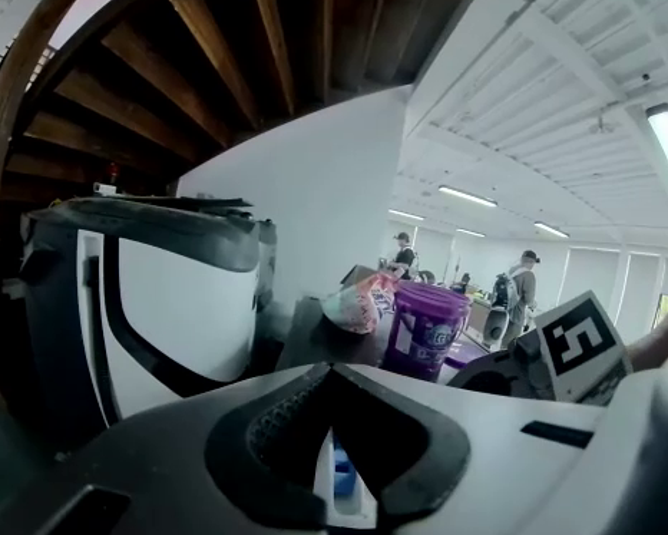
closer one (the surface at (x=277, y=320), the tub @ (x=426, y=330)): The tub @ (x=426, y=330)
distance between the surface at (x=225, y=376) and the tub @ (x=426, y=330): 47.4 cm
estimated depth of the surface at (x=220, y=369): 45.8 cm
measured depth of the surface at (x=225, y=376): 47.2 cm
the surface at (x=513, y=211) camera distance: 376.0 cm
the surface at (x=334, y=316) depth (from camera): 55.2 cm
